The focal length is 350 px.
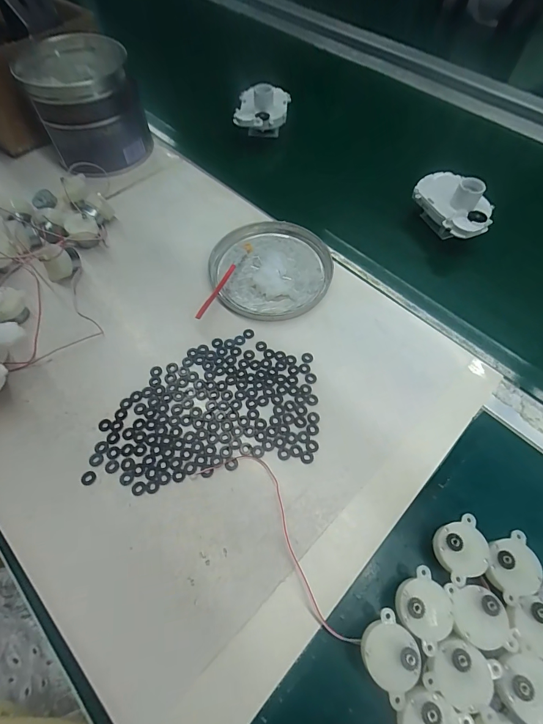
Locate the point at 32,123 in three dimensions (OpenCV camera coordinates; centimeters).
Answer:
(-28.7, -28.7, 41.9)

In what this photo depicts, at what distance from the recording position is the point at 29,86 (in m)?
0.370

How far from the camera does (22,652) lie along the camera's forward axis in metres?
0.235

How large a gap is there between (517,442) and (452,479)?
0.232 feet

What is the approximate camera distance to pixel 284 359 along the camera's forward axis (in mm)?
328

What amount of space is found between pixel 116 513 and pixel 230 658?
0.123 m

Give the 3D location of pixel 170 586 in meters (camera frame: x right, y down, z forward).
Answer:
(-0.069, 0.154, 0.239)

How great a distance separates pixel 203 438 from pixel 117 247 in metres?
0.254

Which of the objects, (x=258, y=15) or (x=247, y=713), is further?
(x=258, y=15)

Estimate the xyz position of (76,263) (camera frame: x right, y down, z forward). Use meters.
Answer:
(-0.205, -0.104, 0.366)

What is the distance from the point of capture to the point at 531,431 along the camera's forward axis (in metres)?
0.298

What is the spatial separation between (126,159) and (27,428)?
0.352m

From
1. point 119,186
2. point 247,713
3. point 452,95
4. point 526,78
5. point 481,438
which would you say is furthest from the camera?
point 526,78

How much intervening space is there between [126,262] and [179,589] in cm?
32.6

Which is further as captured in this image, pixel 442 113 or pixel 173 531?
pixel 442 113

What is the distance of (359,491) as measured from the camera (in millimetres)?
273

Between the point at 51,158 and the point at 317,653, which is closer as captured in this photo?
the point at 317,653

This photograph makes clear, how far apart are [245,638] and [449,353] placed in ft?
0.945

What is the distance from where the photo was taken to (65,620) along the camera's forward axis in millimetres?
230

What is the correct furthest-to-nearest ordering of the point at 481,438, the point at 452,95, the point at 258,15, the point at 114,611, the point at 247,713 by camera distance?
the point at 258,15
the point at 452,95
the point at 481,438
the point at 114,611
the point at 247,713

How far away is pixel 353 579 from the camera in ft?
0.799

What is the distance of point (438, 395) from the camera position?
1.028 ft

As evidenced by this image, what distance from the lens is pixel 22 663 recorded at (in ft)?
0.755
